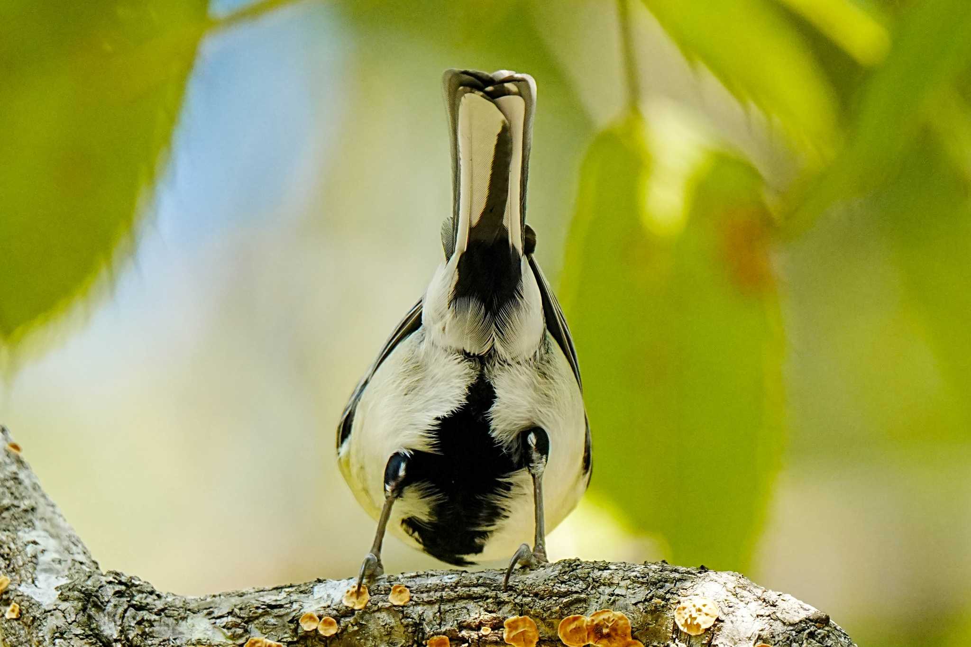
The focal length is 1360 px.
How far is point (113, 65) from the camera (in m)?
0.287
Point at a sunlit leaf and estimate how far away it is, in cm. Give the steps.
Pixel: (679, 351)
Opposite edges: (632, 118), (710, 565)
Span in the image = sqrt((710 - 632)^2 + (565 - 118)^2) = 454 px
Actual span ≈ 10.3 cm
Depth = focal length * actual span / span in the image = 1360 * 10.3 / 454 = 30.9 cm
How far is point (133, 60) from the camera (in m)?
0.283
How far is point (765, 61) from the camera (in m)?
0.300
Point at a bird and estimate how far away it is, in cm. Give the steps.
Pixel: (473, 368)
Opposite edges: (457, 566), (500, 73)
Span in the image = sqrt((500 - 457)^2 + (566 - 73)^2) = 495 px
Actual span ≈ 10.6 cm
Depth = focal length * actual span / span in the image = 1360 * 10.6 / 495 = 29.1 cm
